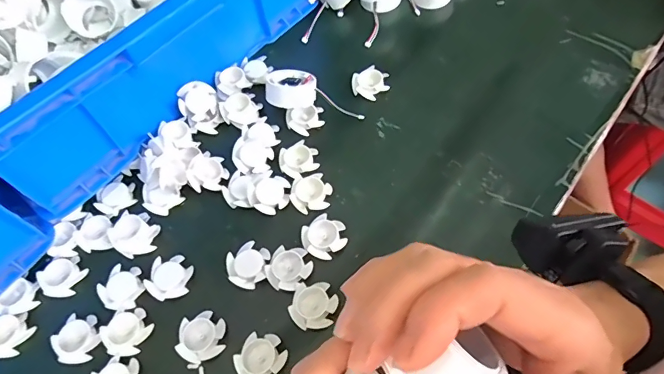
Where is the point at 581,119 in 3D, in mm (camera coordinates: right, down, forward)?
(256, -69, 440)

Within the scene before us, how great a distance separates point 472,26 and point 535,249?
350 millimetres

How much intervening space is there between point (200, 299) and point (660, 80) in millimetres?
766

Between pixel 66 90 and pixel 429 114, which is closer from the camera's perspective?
pixel 66 90

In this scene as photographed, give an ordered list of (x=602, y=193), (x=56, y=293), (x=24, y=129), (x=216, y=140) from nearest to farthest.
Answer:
(x=24, y=129)
(x=56, y=293)
(x=216, y=140)
(x=602, y=193)

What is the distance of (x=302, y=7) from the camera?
0.545m

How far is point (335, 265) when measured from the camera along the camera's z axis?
0.394 m

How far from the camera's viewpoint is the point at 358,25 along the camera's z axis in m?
0.578

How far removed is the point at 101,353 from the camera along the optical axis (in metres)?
0.380

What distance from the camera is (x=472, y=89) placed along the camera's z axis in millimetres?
477

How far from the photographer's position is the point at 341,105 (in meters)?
0.477

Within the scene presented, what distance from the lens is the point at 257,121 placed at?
482 millimetres

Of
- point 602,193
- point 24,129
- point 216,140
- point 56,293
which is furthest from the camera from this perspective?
point 602,193

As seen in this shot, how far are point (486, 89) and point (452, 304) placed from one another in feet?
1.269

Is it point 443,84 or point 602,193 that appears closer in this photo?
point 443,84

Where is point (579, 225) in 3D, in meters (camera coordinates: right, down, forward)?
(0.151, 0.024, 0.260)

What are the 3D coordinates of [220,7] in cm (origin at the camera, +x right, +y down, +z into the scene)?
(-11.3, -18.2, 44.7)

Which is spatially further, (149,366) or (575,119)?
(575,119)

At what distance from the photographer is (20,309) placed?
401 millimetres

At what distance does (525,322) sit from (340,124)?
351 millimetres

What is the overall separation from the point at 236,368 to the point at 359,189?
7.80 inches

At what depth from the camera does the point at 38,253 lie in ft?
1.386

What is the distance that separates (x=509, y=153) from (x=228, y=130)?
11.83 inches
